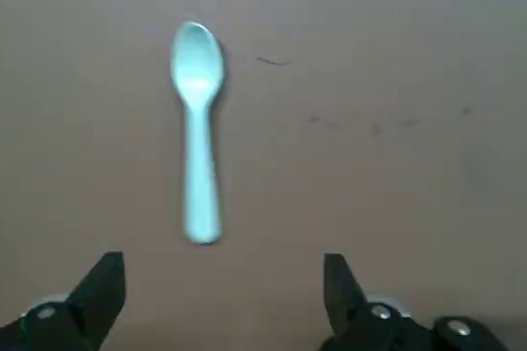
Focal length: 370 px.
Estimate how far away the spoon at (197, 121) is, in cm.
26.7
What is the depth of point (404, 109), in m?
0.236
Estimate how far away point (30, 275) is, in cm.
31.6
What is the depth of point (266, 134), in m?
0.256
